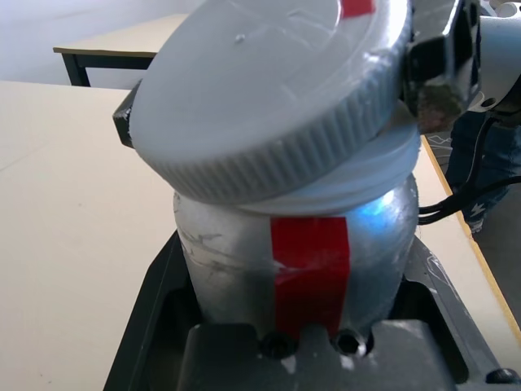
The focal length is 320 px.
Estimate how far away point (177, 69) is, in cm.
7.4
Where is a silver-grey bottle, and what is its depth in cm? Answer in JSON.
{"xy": [301, 237], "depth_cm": 6.2}
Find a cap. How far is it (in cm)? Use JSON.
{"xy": [269, 89], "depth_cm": 5.7}
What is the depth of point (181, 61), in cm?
7.4
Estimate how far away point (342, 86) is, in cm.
5.1
